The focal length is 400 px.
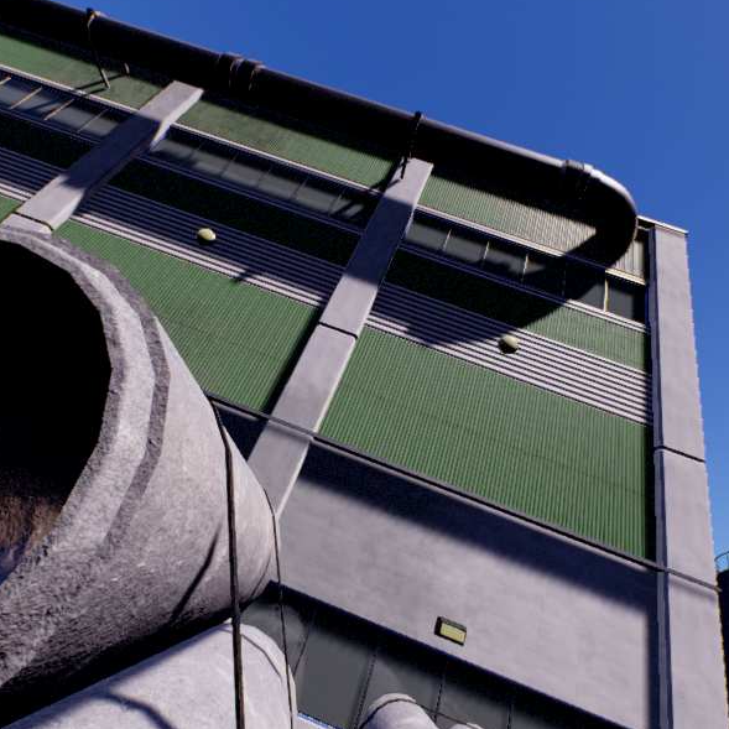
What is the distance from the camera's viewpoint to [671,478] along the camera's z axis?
8210 millimetres

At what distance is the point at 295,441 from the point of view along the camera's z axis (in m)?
7.77

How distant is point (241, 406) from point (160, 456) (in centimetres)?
670

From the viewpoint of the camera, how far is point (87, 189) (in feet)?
33.8

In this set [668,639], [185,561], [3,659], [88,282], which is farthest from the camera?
[668,639]

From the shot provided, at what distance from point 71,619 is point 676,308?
43.5ft

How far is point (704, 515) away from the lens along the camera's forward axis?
7.92m

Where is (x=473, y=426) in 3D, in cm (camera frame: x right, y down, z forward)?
(235, 133, 853)

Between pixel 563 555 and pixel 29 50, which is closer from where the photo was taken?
pixel 563 555

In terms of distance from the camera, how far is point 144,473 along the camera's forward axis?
143 centimetres

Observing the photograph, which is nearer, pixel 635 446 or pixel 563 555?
pixel 563 555

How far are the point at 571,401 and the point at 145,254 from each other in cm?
1078

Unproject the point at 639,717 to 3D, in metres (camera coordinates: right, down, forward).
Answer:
(4.44, 5.69, 6.46)

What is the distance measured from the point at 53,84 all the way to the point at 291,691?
17.4 meters

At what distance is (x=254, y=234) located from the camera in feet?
34.2

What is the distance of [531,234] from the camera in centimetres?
1157

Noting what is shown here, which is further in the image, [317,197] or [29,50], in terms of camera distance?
[29,50]

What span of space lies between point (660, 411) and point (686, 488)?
1693 mm

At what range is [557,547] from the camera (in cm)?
755

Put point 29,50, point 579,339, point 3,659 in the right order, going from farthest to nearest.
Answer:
point 29,50 → point 579,339 → point 3,659

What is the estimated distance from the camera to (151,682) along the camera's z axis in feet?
8.46

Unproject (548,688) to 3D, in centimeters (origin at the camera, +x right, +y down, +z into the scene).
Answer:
(300, 527, 652)

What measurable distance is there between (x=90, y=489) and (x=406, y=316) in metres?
8.78
